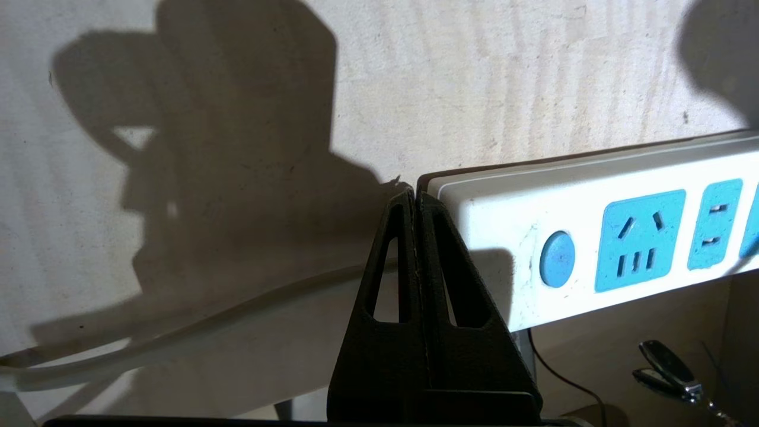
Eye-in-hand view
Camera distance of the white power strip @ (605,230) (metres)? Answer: It's roughly 0.15 metres from the lens.
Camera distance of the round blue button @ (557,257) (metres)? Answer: It's roughly 0.14 metres from the lens.
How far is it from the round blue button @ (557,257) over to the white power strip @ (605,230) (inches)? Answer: Close to 1 inch.
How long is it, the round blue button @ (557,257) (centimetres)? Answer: I'd guess 2 centimetres.
